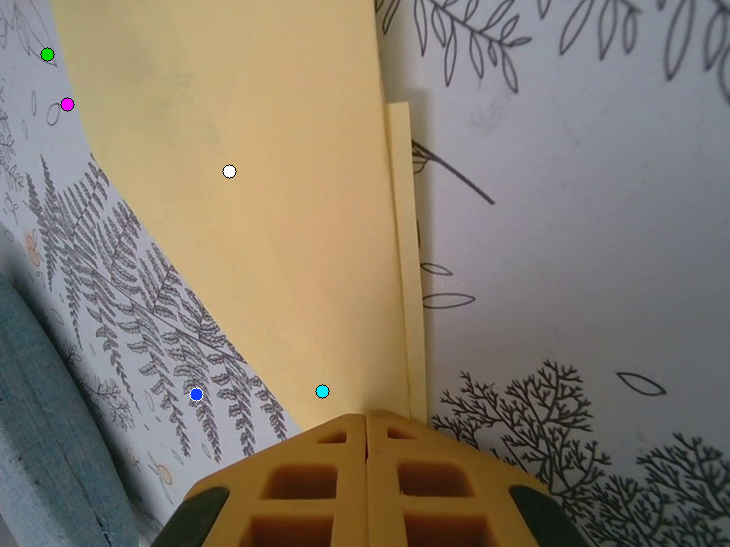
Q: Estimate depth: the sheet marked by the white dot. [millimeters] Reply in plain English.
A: Depth: 96 mm.
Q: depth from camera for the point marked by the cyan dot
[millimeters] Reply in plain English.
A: Around 99 mm.
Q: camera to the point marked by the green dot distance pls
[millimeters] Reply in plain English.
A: Its depth is about 132 mm.
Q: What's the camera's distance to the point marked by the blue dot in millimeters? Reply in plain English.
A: The point marked by the blue dot sits about 136 mm away.
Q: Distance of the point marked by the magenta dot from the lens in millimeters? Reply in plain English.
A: 134 mm from the camera.
